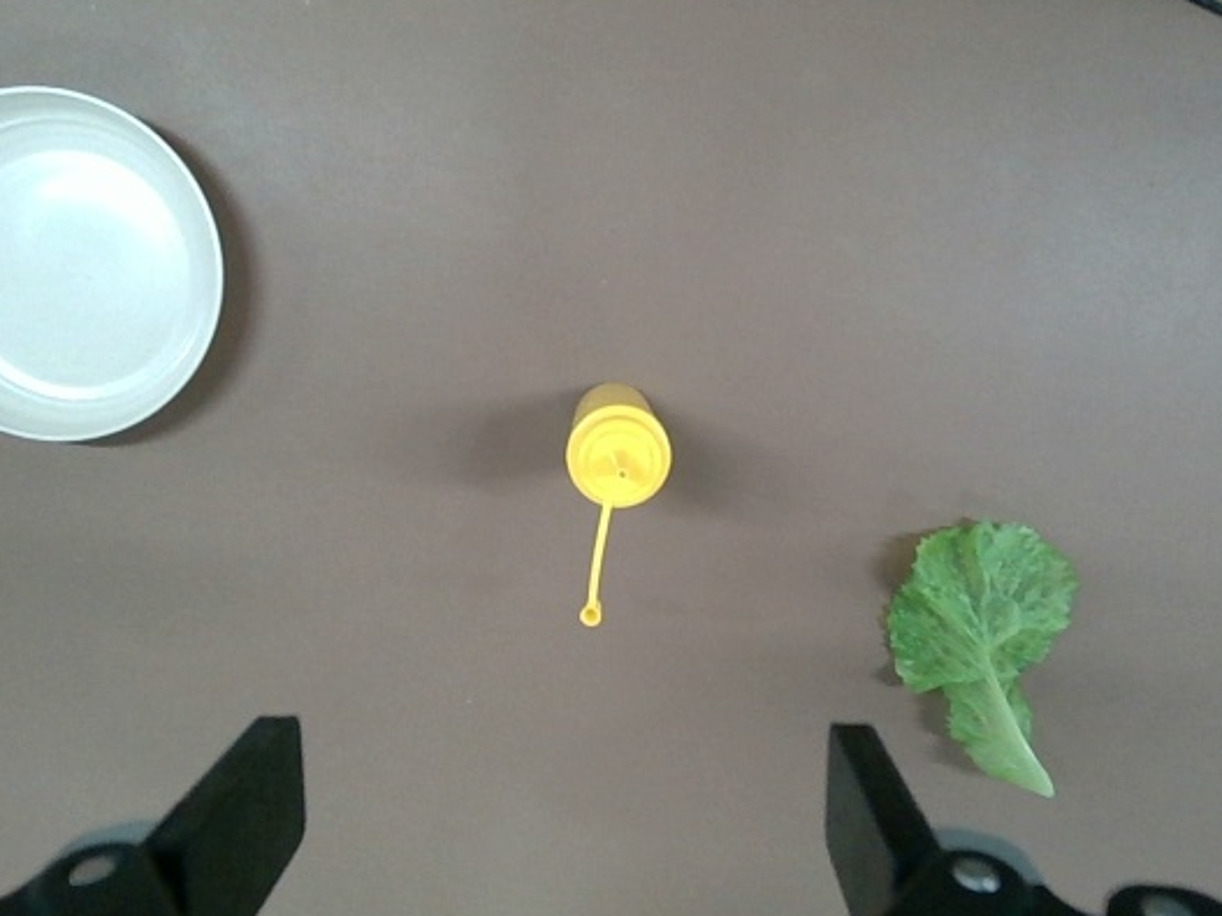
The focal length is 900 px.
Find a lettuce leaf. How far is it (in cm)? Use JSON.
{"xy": [984, 634], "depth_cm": 54.9}
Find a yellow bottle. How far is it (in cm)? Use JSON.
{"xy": [617, 448], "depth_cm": 39.8}
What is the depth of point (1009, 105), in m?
0.53
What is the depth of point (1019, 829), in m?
0.59
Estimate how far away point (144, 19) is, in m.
0.52
